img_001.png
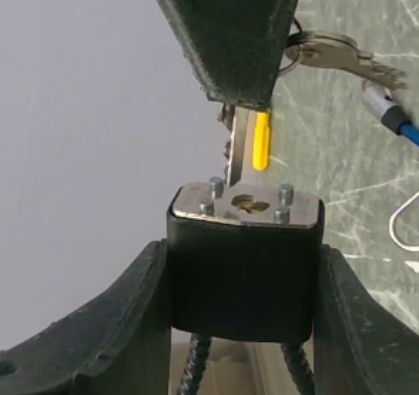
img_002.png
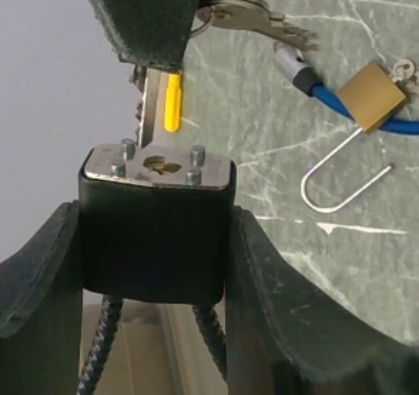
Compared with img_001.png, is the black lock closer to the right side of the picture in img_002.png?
No.

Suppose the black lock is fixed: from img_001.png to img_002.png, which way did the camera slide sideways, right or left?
Right.

